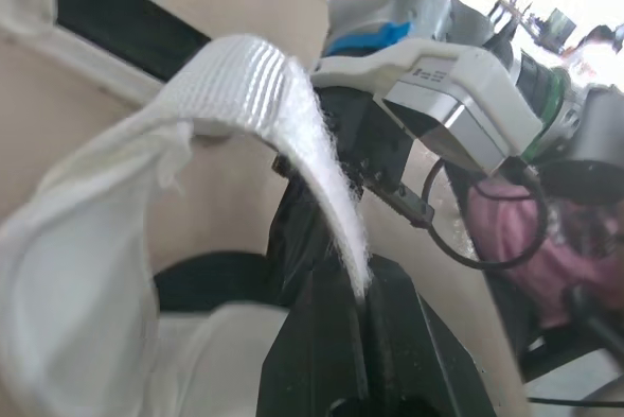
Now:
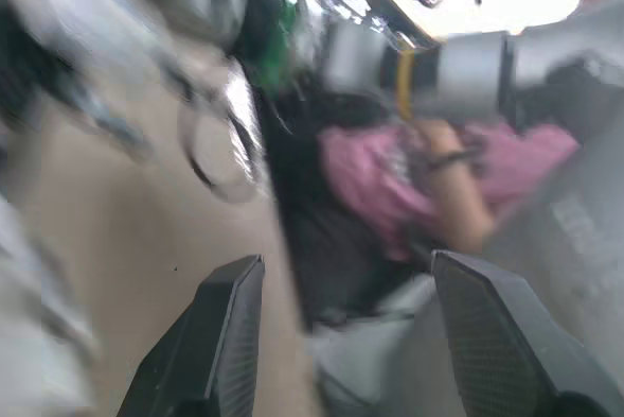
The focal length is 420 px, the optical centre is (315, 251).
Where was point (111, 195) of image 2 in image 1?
hidden
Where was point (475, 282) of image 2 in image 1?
on the gripper
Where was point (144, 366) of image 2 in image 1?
on the gripper
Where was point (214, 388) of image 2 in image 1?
on the gripper
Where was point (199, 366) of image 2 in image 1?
on the gripper
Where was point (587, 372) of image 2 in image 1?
on the gripper
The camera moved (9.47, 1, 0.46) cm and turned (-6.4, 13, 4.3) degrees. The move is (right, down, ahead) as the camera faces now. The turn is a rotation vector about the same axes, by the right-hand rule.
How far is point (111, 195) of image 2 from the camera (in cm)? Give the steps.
Match in image 1: hidden, so can't triangulate
Estimated depth ≈ 26.5 cm
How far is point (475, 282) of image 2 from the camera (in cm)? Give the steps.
Match in image 1: it moves with the camera, so can't triangulate
Estimated depth ≈ 8.2 cm
